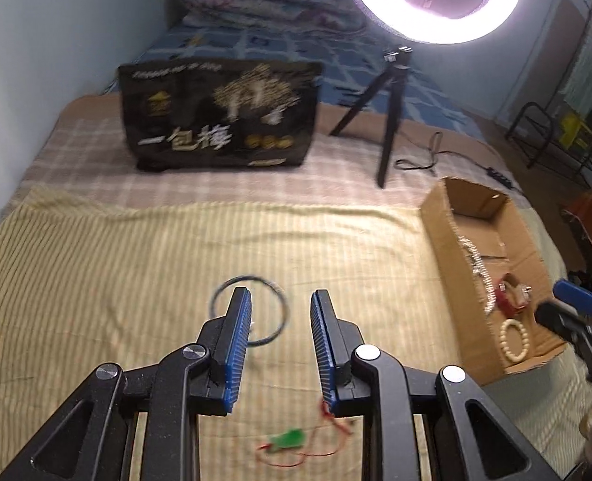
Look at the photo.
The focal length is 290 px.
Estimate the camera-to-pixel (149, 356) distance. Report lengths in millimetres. 215
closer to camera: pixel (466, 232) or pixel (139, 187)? pixel (139, 187)
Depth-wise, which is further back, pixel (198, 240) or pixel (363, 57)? pixel (363, 57)
